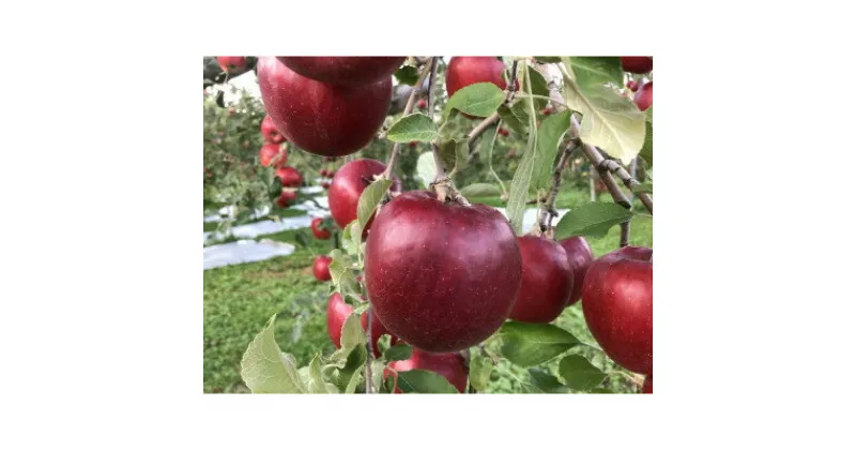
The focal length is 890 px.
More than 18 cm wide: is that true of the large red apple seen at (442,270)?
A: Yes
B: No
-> B
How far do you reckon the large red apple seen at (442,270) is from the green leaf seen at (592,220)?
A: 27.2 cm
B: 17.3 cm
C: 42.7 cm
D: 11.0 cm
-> B
